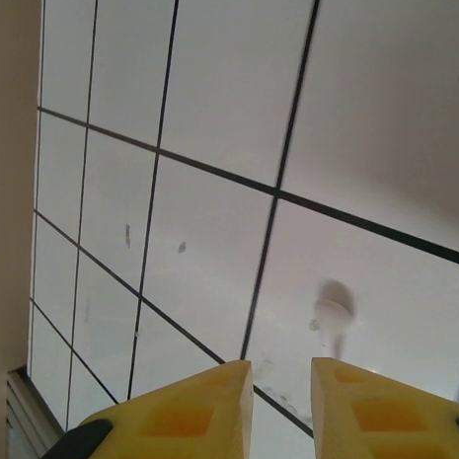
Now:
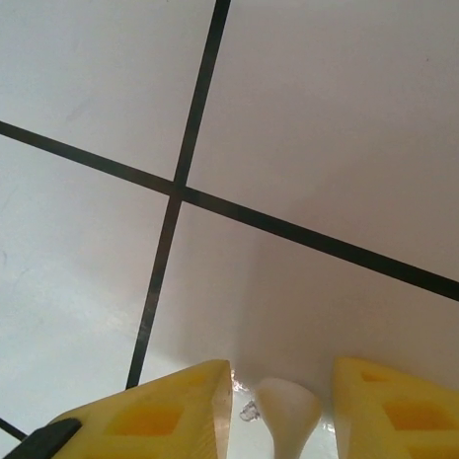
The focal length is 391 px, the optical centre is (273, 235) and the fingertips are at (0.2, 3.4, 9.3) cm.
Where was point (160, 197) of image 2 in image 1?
[267, 197]
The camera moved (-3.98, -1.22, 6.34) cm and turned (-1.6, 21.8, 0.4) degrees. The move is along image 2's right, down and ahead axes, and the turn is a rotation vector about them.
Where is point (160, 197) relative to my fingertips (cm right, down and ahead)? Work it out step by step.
Match in image 1: (267, 197)
Lens distortion: small
With the camera's turn undone = (267, 197) rotated by (1.6, -21.8, -0.4) degrees = (109, 183)
Parallax in x = 109 − 160 = -51 px
Pixels from centre = 109 − 273 = -164 px
Depth = (focal length × move right − pixels from centre × move ahead) ÷ parallax = (391 × (-3.98) − (-164) × 6.34) ÷ (-51) = (-1556.18 − (-1039.76)) ÷ (-51) = -516.42 ÷ (-51) = 10.1 cm
Right of the camera = (x − centre x) × depth ÷ focal length = (160 − 273) × 10.1 ÷ 391 = -2.9 cm
Down from the camera = (y − centre y) × depth ÷ focal length = (197 − 235) × 10.1 ÷ 391 = -1.0 cm
Offset = (right, down, depth) − fingertips = (-2.9, -1.0, 10.1) − (0.2, 3.4, 9.3) = (-3.1, -4.4, 0.8) cm
Between the fingers? no
